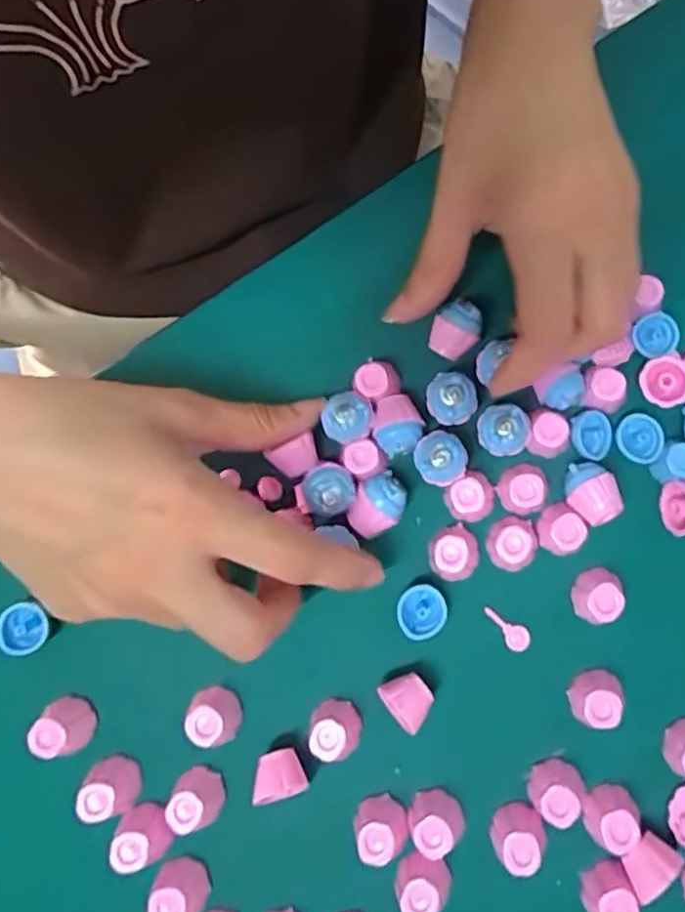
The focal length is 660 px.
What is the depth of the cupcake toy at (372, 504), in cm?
26.4
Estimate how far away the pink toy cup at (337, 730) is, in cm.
24.9
